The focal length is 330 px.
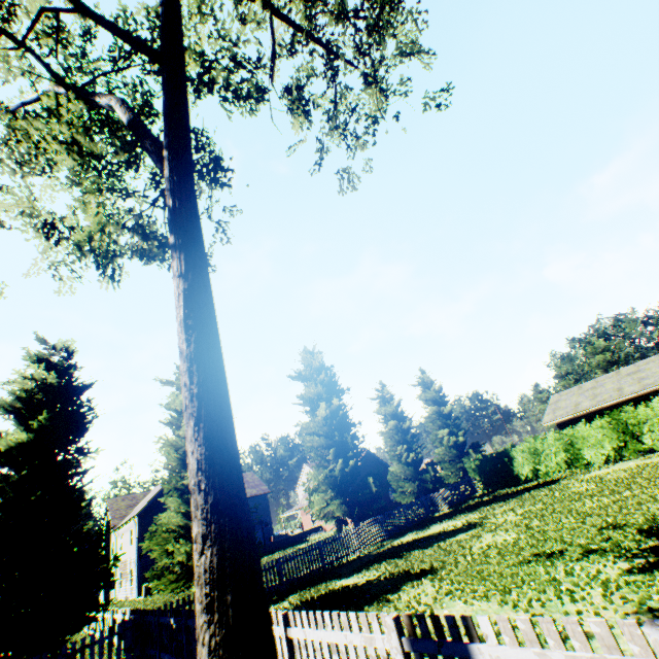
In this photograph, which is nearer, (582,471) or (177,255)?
(177,255)

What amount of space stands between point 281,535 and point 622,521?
4817 centimetres

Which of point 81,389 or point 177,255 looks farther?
point 81,389

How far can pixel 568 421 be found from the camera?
2625cm

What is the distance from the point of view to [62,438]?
13203 millimetres

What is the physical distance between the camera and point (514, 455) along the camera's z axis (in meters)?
26.0

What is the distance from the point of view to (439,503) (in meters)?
23.6

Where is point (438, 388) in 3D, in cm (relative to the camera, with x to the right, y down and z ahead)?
(1128, 615, 3422)

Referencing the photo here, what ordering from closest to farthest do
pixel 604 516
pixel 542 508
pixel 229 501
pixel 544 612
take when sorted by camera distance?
pixel 229 501, pixel 544 612, pixel 604 516, pixel 542 508

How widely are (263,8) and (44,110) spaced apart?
266 inches

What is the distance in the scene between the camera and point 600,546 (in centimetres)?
806

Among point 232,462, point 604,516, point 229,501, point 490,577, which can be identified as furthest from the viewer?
point 604,516

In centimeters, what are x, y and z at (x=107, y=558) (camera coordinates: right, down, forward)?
(-823, 850, 1222)

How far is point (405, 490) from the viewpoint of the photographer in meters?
27.3

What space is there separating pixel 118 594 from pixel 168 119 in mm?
48396

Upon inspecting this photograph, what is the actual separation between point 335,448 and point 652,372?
23.7 metres

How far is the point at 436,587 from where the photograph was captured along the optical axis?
900 centimetres

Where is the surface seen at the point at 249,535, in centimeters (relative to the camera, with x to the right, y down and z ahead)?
(-89, 231, 369)

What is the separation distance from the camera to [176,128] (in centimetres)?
589

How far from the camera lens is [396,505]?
4278 cm

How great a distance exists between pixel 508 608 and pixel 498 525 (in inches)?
321

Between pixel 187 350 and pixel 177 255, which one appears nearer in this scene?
pixel 187 350

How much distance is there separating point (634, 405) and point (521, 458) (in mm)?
8519
